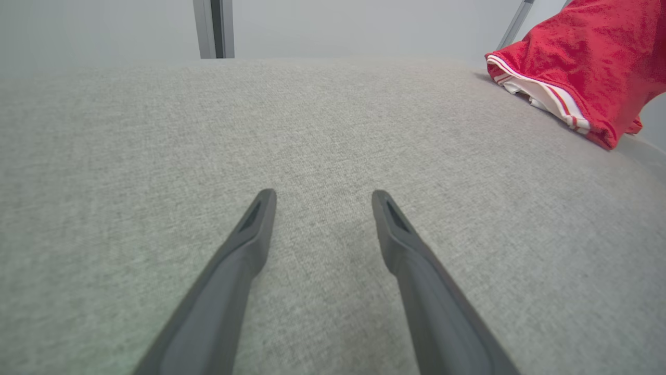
greater camera distance (the spot at pixel (217, 334), the spot at pixel (388, 253)) ... spot at pixel (388, 253)
the spot at pixel (106, 48)–the spot at pixel (217, 334) distance (inches) ... 22.1
measured depth of the spot at pixel (432, 282) (inches) ... 2.5
depth offset the spot at pixel (555, 88) relative to the spot at pixel (203, 188) (inches) ... 6.3
farther item, the spot at pixel (106, 48) vs the spot at pixel (381, 38) ... spot at pixel (381, 38)
